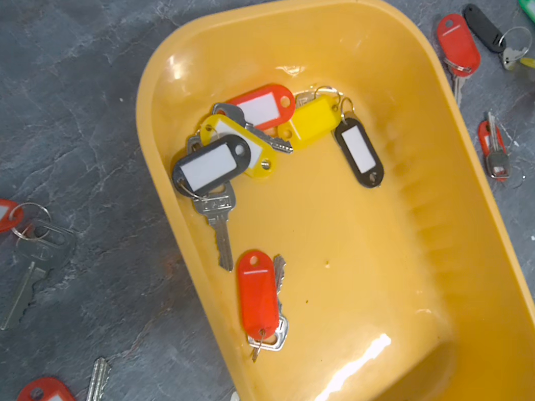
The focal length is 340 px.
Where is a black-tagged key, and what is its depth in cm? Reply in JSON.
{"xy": [483, 28], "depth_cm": 29.8}
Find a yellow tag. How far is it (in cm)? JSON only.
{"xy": [313, 121], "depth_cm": 22.8}
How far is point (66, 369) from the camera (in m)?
0.174
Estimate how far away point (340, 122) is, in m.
0.236
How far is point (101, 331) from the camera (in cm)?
18.1
